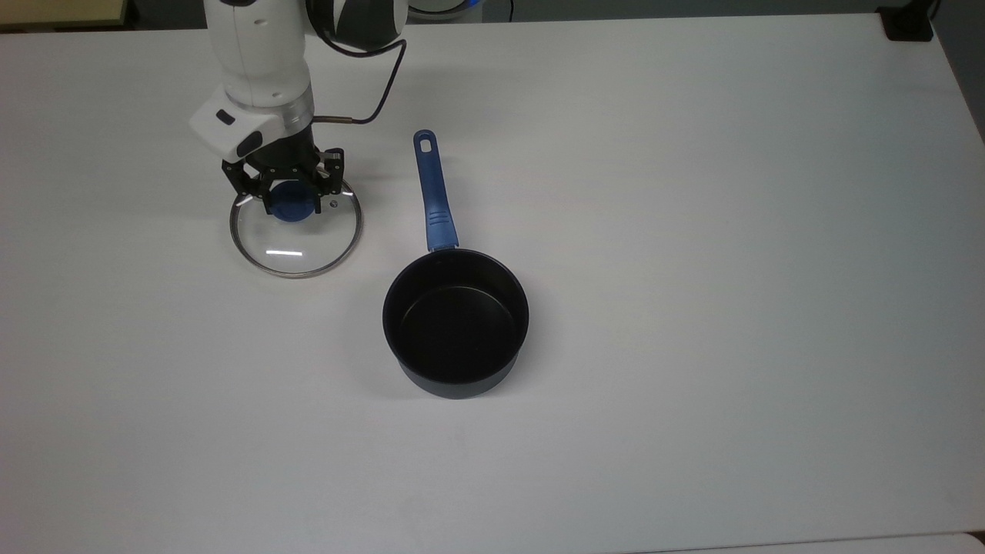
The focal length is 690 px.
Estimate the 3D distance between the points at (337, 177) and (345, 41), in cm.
18.0
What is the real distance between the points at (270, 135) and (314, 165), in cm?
10.9
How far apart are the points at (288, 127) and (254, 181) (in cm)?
16.0
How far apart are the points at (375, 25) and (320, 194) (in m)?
0.254
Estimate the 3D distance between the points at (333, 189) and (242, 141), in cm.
18.1
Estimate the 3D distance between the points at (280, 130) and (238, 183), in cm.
15.0
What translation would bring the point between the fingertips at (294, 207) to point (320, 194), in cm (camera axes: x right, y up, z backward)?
4.4, 1.3, 3.6
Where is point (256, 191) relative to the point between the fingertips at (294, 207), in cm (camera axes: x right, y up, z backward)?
-3.1, 1.4, 5.6
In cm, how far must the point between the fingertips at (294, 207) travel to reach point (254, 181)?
6.7
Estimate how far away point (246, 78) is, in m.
0.662
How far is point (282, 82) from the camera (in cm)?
67.8
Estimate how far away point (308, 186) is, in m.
0.847
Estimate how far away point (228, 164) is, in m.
0.804
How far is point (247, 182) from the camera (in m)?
0.853
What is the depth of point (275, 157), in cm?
76.6
